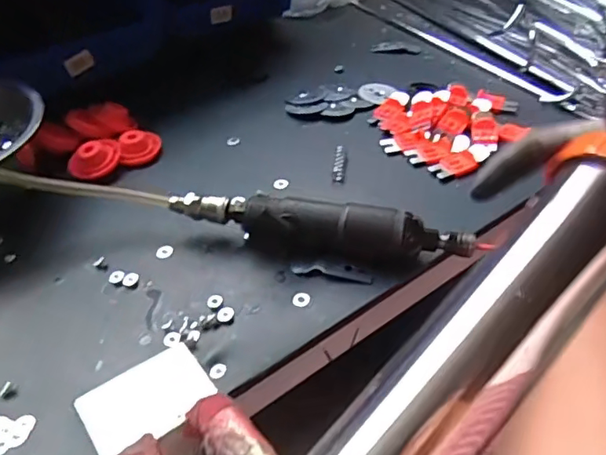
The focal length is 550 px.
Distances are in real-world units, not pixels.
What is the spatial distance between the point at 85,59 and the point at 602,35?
54.9 centimetres

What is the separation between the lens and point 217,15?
0.686 m

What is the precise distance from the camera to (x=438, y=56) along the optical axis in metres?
0.710

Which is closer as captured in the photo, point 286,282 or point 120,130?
point 286,282

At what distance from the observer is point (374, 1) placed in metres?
0.852

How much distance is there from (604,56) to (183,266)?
19.31 inches

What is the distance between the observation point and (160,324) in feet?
1.293

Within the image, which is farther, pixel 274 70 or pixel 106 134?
pixel 274 70

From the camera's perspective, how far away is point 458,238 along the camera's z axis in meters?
0.422

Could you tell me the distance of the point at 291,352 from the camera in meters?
0.379

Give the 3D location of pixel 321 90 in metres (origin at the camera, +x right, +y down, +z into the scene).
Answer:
(0.021, -0.157, 0.635)

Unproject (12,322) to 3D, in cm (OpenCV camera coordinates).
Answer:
(-20.7, 6.8, 39.6)

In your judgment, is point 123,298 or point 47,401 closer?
point 47,401

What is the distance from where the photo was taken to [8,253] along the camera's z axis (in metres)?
0.445

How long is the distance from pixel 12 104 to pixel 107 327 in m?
0.274

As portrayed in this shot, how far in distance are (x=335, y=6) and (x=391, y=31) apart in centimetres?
10.3

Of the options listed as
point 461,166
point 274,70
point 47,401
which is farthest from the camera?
point 274,70

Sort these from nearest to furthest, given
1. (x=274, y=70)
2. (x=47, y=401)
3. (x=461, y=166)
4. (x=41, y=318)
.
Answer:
1. (x=47, y=401)
2. (x=41, y=318)
3. (x=461, y=166)
4. (x=274, y=70)

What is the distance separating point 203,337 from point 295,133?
275 mm

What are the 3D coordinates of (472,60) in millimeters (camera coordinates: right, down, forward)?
(211, -208, 693)

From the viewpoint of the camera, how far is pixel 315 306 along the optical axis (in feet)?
1.330

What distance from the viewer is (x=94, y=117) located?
552 mm

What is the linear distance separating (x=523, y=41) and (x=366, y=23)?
0.781ft
